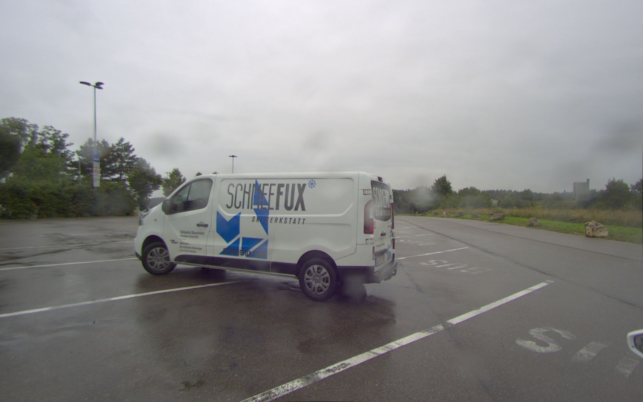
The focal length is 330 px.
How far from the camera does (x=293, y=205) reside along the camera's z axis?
5.24 meters

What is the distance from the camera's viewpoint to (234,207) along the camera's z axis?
5731 millimetres

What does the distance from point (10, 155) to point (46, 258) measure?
17.0 meters

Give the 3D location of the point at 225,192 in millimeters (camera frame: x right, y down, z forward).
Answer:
(-1750, -182, 5845)

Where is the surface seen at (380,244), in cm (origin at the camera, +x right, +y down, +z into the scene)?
(79, 56, 466)

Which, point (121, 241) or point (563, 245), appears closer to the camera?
point (121, 241)

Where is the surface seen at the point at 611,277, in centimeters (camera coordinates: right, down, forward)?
(605, 150, 695)

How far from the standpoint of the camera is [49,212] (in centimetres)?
2243

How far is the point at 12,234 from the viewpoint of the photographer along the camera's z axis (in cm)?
1203

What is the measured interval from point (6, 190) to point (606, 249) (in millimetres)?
29867

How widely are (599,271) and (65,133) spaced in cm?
6846

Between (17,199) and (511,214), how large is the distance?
35136 millimetres

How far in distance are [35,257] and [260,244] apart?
20.6 ft

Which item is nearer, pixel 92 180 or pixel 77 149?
pixel 92 180

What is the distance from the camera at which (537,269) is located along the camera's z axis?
25.4 feet

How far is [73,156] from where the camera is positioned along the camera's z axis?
53.2 meters

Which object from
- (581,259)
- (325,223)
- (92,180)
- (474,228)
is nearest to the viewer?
(325,223)

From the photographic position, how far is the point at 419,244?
38.6 feet

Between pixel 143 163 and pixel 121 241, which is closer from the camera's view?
pixel 121 241

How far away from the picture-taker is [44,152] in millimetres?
44159

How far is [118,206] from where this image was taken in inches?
1135

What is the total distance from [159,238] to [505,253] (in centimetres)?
946

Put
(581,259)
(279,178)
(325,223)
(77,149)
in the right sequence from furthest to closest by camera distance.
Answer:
(77,149) → (581,259) → (279,178) → (325,223)
